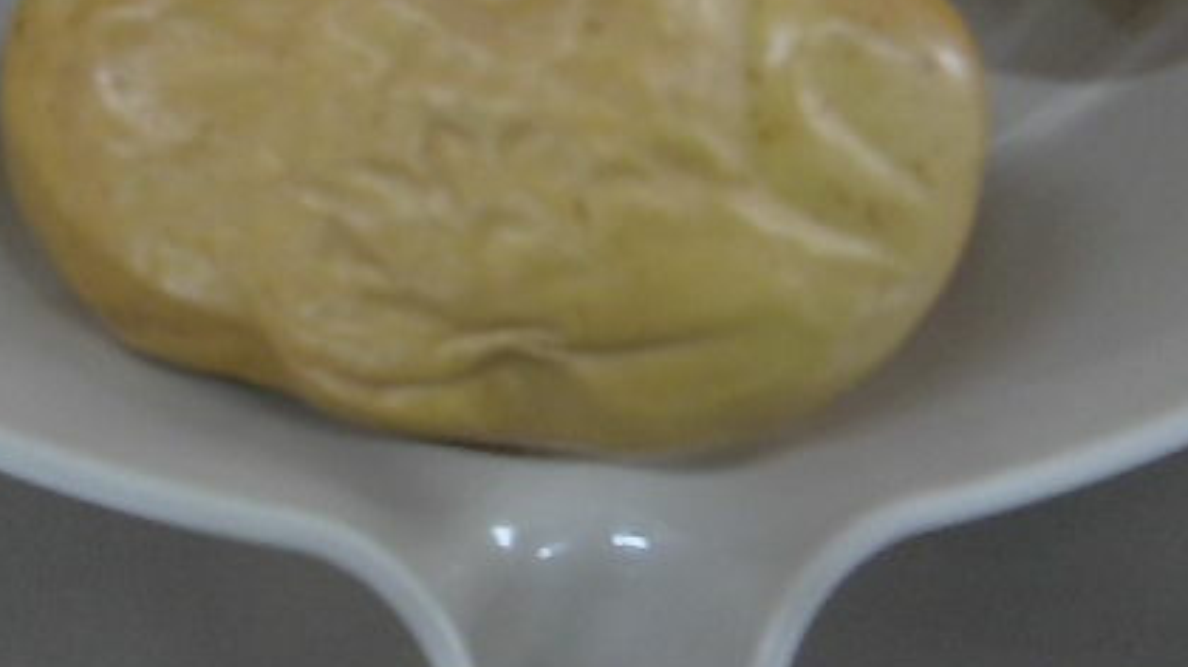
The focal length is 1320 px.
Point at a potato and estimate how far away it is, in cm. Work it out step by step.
Pixel: (490, 139)
Endpoints: (3, 88), (974, 211)
Span in the image = sqrt((974 - 3)^2 + (211 - 88)^2) = 979 px
Actual span ≈ 9.8 cm
Distance = focal length * actual span / span in the image = 1320 * 9.8 / 979 = 13.2 cm
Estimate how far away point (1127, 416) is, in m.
0.121
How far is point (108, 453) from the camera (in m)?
0.118
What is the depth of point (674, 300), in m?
0.124
